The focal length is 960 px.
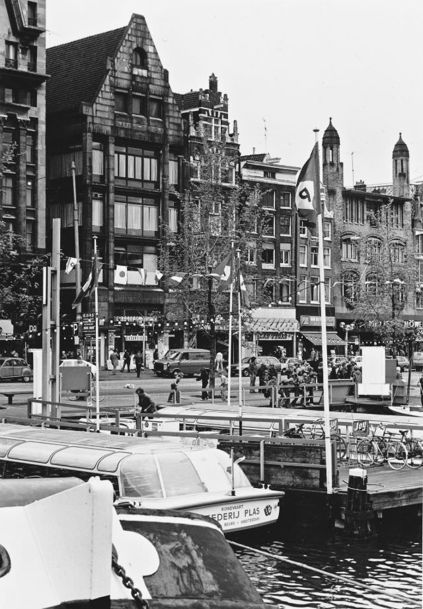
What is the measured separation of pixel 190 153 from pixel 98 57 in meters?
10.1

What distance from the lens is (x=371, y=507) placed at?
1912 cm

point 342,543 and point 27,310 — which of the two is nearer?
point 342,543

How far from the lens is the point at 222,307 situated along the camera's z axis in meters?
55.5

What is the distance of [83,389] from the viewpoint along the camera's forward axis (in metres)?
33.8

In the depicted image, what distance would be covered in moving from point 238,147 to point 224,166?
83.1ft

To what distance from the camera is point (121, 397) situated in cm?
4606

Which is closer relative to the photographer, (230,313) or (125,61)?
(230,313)

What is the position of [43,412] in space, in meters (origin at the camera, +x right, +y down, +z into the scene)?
(-4.68, 3.02, 26.62)

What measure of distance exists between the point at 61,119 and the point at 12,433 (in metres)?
52.4

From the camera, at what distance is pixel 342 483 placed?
21.0 m

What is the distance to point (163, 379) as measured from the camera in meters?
58.3

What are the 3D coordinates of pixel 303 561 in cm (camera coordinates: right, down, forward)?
(171, 479, 1784)

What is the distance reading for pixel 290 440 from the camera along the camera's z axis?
20562 mm

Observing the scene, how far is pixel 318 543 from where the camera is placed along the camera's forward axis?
62.5ft

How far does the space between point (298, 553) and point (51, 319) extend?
12998 millimetres

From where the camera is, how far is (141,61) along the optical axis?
72.1 metres

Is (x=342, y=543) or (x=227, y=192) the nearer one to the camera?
(x=342, y=543)

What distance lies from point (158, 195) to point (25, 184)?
10.8 m

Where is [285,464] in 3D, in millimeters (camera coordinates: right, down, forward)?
(1578, 3424, 20484)

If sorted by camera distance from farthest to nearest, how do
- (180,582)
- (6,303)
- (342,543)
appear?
1. (6,303)
2. (342,543)
3. (180,582)

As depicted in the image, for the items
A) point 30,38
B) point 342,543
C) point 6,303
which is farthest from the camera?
point 30,38

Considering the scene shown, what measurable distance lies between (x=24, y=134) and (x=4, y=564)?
6220 cm
